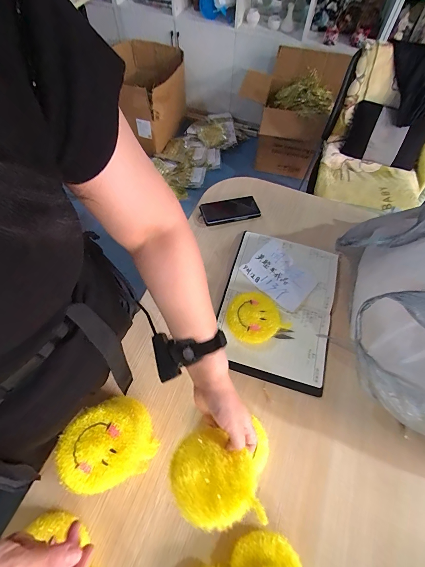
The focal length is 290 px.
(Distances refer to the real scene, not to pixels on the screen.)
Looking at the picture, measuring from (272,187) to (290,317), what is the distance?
0.425 metres

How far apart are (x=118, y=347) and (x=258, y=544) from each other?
385 mm

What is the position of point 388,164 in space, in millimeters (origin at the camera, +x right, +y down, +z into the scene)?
(802, -543, 1308)

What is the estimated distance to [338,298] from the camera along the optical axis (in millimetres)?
727

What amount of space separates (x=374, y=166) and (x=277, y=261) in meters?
0.954

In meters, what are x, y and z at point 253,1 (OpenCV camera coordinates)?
(0.248, -1.695, 1.682)

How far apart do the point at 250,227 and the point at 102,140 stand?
2.069ft

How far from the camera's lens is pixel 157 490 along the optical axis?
54.2cm

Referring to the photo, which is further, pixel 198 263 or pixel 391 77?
pixel 391 77

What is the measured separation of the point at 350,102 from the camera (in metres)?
1.305

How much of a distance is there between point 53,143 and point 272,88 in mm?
1927

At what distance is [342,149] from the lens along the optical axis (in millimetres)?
1384

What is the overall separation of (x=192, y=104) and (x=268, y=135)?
87.4 cm

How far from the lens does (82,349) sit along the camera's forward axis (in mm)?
383

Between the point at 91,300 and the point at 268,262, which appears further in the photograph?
the point at 268,262

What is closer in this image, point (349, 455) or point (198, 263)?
point (198, 263)

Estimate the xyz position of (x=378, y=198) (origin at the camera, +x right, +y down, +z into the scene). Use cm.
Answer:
(70.6, -36.4, 122.6)

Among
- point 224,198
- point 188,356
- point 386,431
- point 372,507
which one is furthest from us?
point 224,198

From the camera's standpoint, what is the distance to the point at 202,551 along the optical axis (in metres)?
0.504

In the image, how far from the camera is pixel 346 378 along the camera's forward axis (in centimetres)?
65.4

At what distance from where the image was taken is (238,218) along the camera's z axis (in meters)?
0.831

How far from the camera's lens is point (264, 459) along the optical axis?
1.814 feet

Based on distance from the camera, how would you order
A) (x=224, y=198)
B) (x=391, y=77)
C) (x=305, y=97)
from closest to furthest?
(x=224, y=198), (x=391, y=77), (x=305, y=97)
